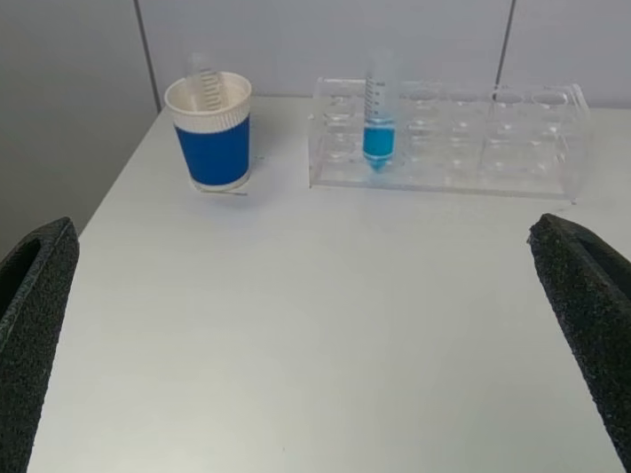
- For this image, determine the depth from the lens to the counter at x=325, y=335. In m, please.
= 0.424
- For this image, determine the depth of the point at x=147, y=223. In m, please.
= 0.528
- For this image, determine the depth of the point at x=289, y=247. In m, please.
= 0.498
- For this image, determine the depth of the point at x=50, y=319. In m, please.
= 0.099
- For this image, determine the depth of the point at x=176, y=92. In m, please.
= 0.516
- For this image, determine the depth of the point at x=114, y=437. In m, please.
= 0.361
